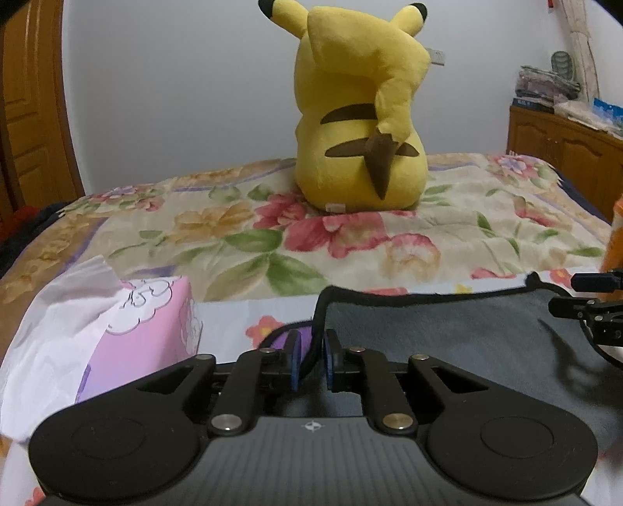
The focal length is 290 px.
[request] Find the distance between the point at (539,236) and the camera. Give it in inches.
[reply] 15.5
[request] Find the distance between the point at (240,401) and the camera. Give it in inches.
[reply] 2.6
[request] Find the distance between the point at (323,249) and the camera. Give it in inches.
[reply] 14.9
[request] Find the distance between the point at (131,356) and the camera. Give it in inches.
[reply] 5.3
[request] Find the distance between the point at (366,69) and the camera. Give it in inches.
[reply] 13.3
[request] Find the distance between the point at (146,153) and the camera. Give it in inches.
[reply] 49.4
